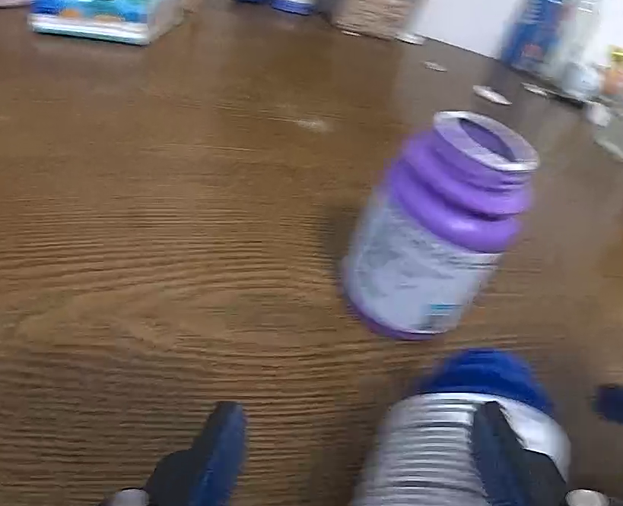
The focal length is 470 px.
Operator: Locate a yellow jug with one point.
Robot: Not found.
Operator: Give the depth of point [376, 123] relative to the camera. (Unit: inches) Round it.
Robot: Approx. 16 inches.
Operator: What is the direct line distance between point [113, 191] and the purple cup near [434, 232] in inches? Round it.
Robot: Approx. 7 inches.
